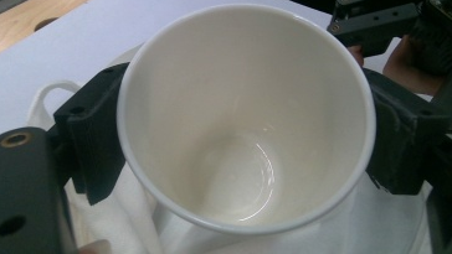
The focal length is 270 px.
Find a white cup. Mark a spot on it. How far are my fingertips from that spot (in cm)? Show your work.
Where the fingertips would meet: at (230, 93), depth ≈ 10.8 cm
White cup: at (246, 117), depth ≈ 14.8 cm
Ahead = object depth - fingertip depth = 14.8 - 10.8 = 4.0 cm
Right of the fingertips ≈ 1.1 cm
Down from the fingertips ≈ 1.1 cm
Distance = √(ahead² + right² + down²) = √(4.0² + 1.1² + 1.1²) = 4.3 cm
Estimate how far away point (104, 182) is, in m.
0.082
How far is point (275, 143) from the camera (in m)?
0.144
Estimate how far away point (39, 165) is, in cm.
6.0
